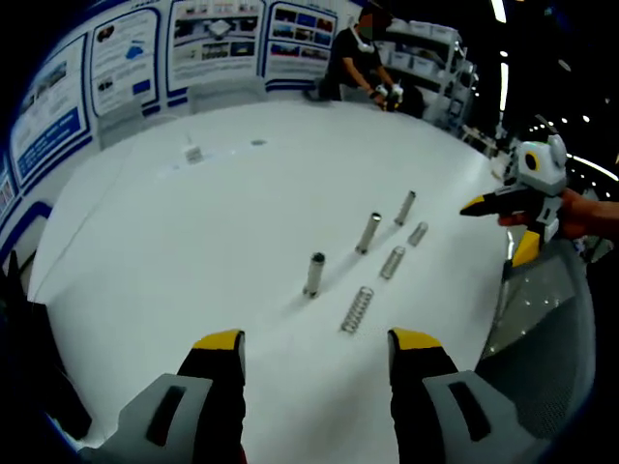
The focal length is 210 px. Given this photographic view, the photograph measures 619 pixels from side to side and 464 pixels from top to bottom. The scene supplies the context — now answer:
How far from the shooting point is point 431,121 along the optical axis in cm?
180.4

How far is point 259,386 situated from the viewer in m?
0.14

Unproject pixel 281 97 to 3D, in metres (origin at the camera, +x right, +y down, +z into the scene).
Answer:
(-0.364, -1.650, 1.999)

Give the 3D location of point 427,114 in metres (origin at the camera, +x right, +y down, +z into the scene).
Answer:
(1.331, -1.416, 1.789)

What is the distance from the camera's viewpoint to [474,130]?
136.16 inches

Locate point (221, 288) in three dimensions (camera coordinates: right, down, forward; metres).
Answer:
(-0.096, 0.054, 0.196)

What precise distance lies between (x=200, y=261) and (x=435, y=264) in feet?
1.02

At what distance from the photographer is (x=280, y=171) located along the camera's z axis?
0.37 meters

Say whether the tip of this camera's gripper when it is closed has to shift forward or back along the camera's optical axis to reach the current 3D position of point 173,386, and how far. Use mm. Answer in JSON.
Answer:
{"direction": "back", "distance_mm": 71}

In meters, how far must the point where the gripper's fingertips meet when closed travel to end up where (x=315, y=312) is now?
0.08

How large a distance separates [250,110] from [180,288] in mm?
838

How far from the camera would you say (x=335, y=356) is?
0.16m

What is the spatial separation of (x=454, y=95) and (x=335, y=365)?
354.6 centimetres

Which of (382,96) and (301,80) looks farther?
(301,80)

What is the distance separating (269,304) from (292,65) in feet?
8.43

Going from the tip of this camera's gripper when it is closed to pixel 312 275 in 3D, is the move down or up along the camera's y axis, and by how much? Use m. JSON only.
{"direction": "up", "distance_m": 0.025}

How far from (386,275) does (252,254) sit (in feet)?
0.52

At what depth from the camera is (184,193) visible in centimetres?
29.6

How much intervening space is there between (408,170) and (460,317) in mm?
389

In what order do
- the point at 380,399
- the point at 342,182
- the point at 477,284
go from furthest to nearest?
the point at 342,182, the point at 477,284, the point at 380,399

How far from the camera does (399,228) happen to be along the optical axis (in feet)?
0.98

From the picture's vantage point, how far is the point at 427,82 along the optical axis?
164.0 centimetres

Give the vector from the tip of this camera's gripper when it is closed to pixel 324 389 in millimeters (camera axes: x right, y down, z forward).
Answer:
(6, 72, 25)

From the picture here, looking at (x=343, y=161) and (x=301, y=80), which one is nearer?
(x=343, y=161)

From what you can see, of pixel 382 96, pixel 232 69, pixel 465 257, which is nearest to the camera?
pixel 465 257

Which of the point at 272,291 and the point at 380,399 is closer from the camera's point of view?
the point at 380,399

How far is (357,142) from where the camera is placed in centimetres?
55.2
